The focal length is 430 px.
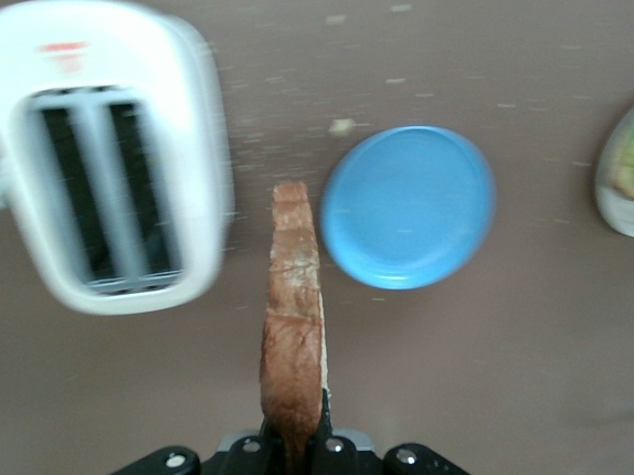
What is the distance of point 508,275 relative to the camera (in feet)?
1.889

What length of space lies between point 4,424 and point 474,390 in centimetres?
65.0

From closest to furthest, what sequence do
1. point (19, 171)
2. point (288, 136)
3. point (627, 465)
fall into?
1. point (19, 171)
2. point (288, 136)
3. point (627, 465)

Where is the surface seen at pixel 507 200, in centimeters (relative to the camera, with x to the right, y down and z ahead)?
(24.0, -4.6, 53.4)

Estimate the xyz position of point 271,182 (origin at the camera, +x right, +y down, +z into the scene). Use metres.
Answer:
(-0.051, -0.061, 0.481)

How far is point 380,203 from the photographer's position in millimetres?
504

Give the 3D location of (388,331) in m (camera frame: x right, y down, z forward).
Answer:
(0.098, 0.130, 0.581)

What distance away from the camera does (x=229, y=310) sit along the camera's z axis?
21.04 inches

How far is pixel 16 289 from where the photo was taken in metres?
0.482

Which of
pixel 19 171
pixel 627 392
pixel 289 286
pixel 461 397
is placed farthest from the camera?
pixel 627 392

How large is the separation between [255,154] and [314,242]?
337 millimetres

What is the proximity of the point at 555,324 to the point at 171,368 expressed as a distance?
21.58 inches

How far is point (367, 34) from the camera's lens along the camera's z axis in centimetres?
43.9

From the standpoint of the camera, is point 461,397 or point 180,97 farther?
point 461,397

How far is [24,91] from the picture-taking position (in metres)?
0.269

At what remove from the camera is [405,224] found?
0.519 m

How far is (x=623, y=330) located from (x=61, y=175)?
0.764m

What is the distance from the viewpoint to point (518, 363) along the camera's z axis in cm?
63.9

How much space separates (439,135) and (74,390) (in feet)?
1.787

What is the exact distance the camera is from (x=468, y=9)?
44.4 cm

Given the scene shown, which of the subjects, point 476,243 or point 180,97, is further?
point 476,243

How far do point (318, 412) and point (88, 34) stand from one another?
0.263 metres
